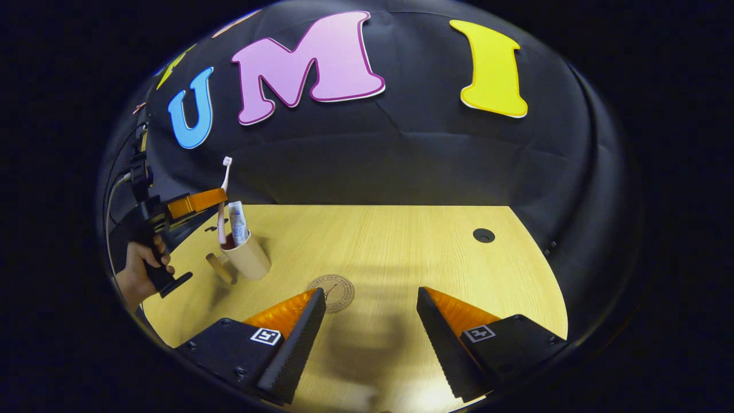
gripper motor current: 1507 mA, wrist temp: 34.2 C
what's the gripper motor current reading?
The gripper motor current is 1507 mA.

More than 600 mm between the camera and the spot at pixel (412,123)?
No.

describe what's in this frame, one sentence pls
A fisheye view over a light wood table shows a cup holding a toothbrush and a tube, a second hand-held gripper coming in from the left, and big colorful letters on a black backdrop.

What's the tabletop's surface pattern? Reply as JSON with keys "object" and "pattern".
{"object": "tabletop", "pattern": "light wood grain"}

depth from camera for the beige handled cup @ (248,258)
305 mm.

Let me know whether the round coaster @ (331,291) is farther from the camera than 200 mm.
Yes.

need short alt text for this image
Hand-held grippers at a toothbrush cup

